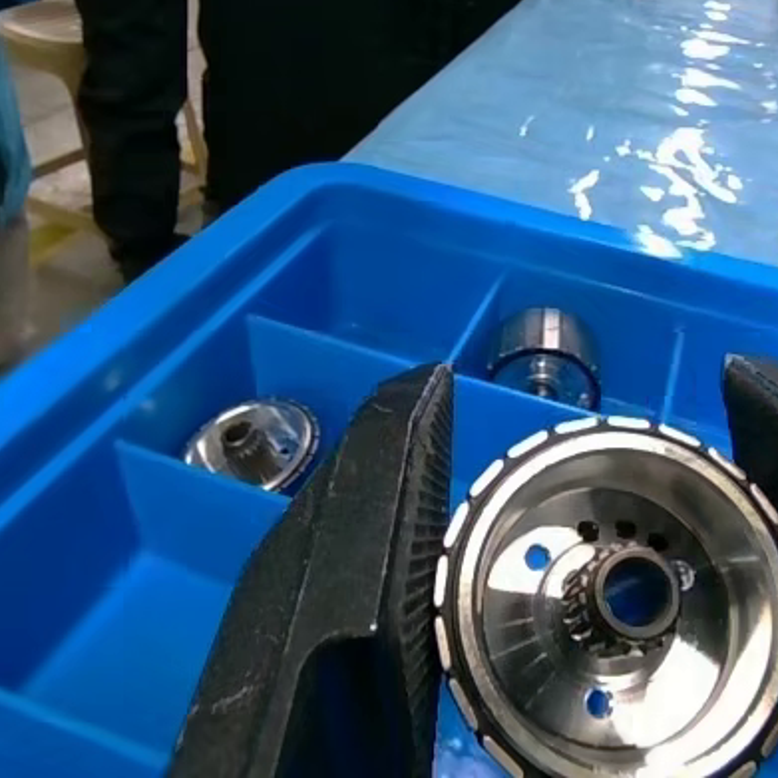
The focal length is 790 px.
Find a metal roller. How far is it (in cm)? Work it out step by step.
Pixel: (548, 355)
Edges: (500, 340), (598, 366)
Size in the image = √((598 − 500)² + (366 − 340)²) = 101 px
Actual size ≈ 2.7 cm
Depth = focal length × actual size / size in the image = 790 × 2.7 / 101 = 21.1 cm
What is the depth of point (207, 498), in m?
0.161
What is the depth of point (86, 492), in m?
0.156
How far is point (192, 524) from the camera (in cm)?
16.5
